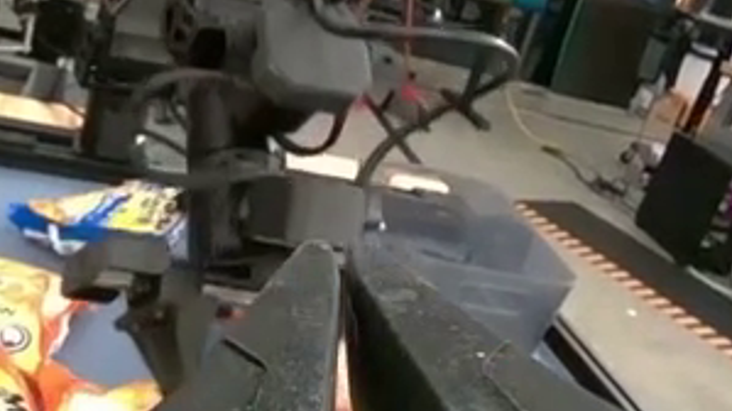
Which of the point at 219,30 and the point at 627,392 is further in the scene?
the point at 627,392

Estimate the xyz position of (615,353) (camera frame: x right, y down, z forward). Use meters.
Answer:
(0.732, 0.436, 2.515)

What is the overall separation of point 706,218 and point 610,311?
0.873 meters

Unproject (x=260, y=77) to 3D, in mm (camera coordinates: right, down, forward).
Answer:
(-50, -61, 375)

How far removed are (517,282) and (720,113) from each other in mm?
3636

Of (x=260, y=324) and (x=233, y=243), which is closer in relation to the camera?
(x=260, y=324)

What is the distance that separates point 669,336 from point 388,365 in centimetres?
285.9

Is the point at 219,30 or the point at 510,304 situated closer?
the point at 219,30

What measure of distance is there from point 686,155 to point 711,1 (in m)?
2.002

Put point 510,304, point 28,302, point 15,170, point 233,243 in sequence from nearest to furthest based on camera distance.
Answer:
point 233,243 → point 28,302 → point 510,304 → point 15,170

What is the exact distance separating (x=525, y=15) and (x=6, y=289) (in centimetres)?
469.0

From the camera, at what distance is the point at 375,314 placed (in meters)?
0.086

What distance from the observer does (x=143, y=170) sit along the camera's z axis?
2.273 ft

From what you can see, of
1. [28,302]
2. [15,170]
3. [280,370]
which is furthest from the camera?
[15,170]

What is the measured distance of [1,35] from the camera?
196.8 centimetres

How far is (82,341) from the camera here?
47.8 cm

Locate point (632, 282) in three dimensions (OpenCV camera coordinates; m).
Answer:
(0.963, 0.276, 3.079)

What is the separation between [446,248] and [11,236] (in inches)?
13.91

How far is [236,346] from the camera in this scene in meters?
0.076

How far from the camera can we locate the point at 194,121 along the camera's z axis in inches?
16.66

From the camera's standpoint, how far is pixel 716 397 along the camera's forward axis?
8.035 ft

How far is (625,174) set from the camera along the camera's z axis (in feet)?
13.693

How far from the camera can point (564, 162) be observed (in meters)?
4.298
